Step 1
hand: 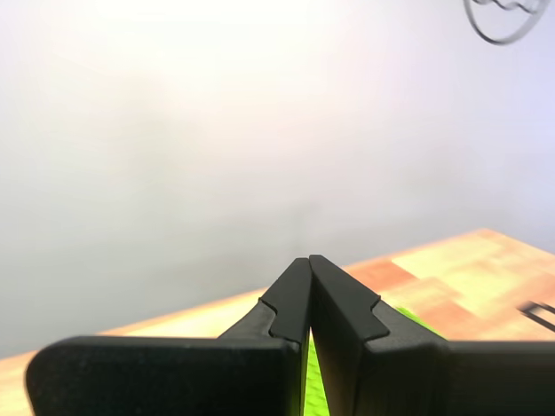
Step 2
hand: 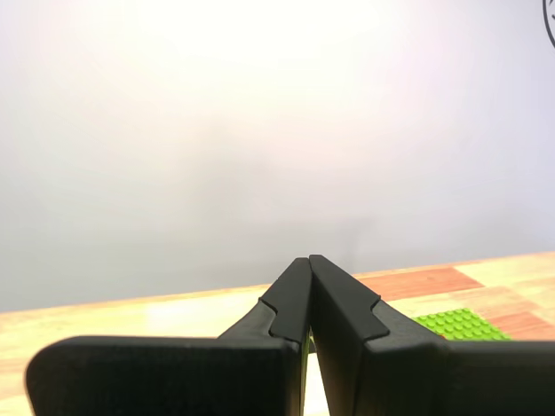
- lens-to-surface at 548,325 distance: 494 millimetres.
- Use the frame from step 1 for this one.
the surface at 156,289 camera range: 1082 millimetres.
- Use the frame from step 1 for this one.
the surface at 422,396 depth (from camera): 40 millimetres.
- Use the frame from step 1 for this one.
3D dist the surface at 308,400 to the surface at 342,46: 1035 millimetres.
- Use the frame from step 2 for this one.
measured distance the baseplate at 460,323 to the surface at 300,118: 734 millimetres.
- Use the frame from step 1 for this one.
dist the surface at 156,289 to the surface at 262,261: 364 millimetres.
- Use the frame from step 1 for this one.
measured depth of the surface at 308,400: 397 millimetres.
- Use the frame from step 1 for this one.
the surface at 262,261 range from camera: 1238 millimetres.
